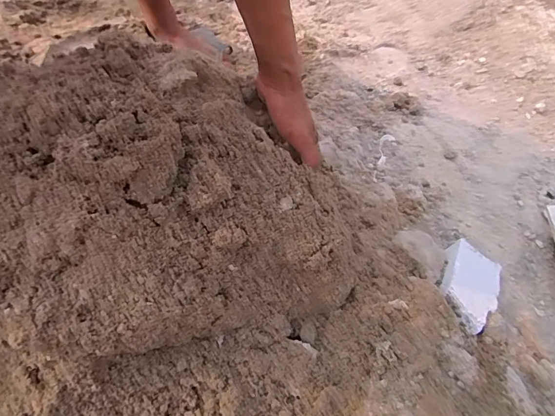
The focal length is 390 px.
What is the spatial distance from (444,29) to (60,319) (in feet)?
3.502

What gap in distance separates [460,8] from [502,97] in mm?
299

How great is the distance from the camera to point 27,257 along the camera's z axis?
12.95 inches

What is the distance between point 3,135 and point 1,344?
0.589ft

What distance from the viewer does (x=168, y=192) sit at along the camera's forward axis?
1.165 feet

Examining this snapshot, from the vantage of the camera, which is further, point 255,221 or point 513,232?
point 513,232

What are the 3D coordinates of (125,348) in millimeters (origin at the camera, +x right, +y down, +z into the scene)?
(-136, 125, 348)

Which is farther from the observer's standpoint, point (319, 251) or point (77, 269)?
point (319, 251)

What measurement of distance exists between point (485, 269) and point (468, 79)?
562 millimetres

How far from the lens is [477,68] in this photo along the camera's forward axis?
93.7cm

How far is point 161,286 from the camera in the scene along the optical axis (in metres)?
0.356

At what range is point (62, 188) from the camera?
0.332m

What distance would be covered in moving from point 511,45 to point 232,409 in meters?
1.076

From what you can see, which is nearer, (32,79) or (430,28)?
(32,79)

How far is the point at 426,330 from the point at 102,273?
346 mm

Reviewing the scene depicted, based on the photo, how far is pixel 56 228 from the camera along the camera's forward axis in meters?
0.324

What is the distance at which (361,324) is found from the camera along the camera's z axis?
1.430 feet

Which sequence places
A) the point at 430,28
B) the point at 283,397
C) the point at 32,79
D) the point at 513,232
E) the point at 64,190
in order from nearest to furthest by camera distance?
1. the point at 64,190
2. the point at 32,79
3. the point at 283,397
4. the point at 513,232
5. the point at 430,28

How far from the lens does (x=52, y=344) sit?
328mm

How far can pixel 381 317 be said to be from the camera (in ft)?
1.424

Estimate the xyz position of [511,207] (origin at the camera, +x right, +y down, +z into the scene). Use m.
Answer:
(0.395, 0.000, 0.658)

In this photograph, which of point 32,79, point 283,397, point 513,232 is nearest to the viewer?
point 32,79

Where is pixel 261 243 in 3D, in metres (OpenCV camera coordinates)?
(-0.016, 0.035, 0.383)
